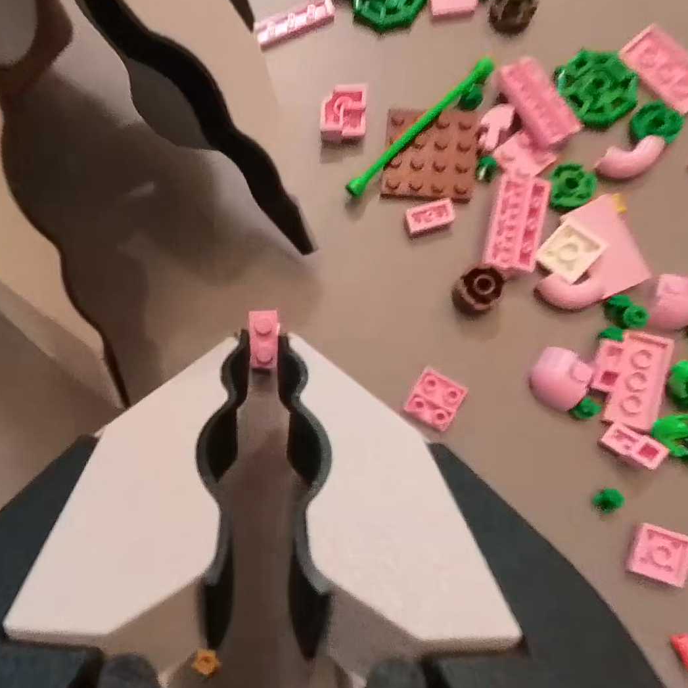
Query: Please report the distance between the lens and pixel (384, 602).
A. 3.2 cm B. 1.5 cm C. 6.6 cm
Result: C.
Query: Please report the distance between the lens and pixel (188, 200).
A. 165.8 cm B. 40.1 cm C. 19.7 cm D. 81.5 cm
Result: C.
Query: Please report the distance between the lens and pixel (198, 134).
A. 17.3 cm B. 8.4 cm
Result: A.
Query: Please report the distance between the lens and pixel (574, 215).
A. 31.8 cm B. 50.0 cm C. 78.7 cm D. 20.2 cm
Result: D.
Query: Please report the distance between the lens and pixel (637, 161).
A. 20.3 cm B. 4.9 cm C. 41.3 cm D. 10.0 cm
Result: A.
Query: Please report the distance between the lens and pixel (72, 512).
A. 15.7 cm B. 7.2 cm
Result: B.
